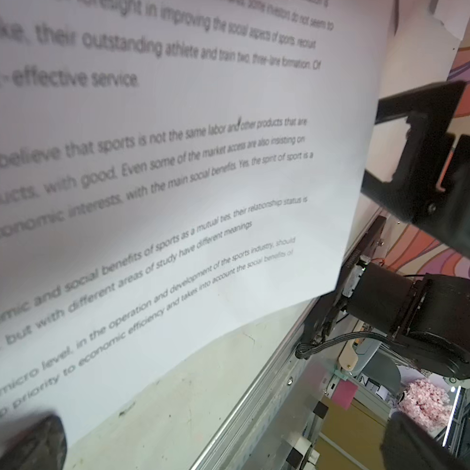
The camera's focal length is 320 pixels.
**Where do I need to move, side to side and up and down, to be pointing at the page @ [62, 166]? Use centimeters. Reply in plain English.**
You'd go 3.3 centimeters left and 7.2 centimeters up.

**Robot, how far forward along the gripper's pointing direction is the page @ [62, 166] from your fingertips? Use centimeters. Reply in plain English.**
Estimated 0.8 centimeters.

